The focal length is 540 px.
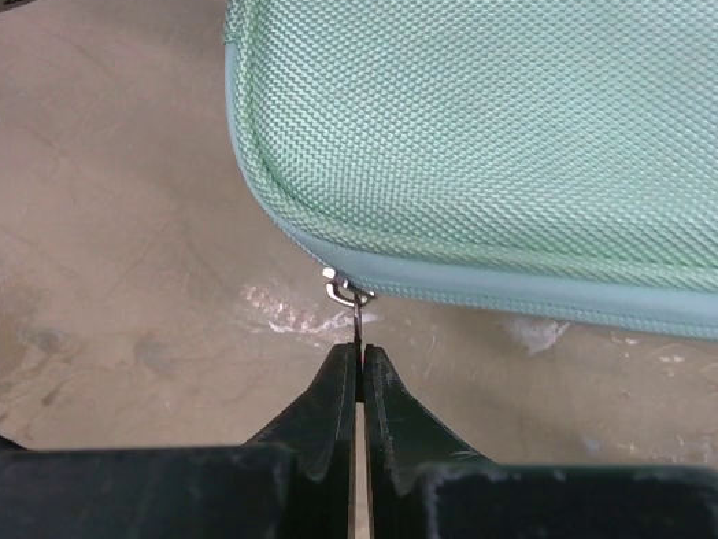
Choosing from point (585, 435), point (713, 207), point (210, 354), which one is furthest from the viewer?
point (210, 354)

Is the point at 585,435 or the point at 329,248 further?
the point at 585,435

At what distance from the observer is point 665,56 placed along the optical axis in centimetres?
10.0

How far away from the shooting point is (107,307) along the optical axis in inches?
9.52

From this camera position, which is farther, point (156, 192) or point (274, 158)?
point (156, 192)

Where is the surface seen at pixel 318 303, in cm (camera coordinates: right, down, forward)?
(-1.6, 1.4, 21.7)

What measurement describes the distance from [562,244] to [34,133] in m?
0.244

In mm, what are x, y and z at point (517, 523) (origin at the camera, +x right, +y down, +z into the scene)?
(9, 15, 30)

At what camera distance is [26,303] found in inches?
9.96

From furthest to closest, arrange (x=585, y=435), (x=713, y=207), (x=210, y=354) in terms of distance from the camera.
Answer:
(x=210, y=354)
(x=585, y=435)
(x=713, y=207)

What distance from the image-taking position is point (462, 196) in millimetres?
108

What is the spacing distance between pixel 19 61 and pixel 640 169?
0.875 feet

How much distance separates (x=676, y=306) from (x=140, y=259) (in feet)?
0.679

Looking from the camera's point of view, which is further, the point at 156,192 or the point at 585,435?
the point at 156,192

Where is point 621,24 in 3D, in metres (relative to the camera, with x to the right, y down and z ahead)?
(0.049, -0.046, 0.102)

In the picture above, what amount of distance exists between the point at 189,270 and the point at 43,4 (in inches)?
5.44

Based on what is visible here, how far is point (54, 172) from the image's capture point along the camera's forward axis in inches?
9.72

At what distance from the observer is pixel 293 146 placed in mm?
115

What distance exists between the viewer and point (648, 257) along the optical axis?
0.330 feet

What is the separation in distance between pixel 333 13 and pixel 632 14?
5.8 cm

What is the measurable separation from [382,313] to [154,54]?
147 mm

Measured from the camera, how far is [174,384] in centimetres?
23.4

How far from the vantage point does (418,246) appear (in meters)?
0.111
